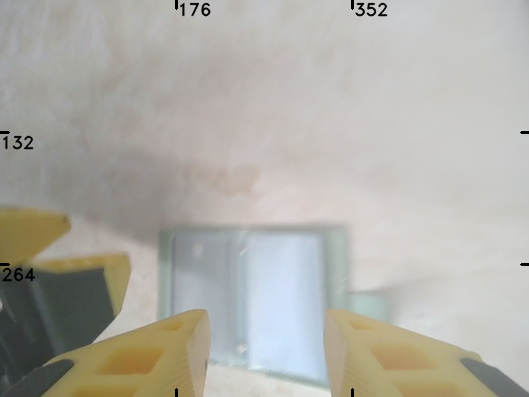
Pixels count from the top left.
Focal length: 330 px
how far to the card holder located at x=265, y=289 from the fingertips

148 mm

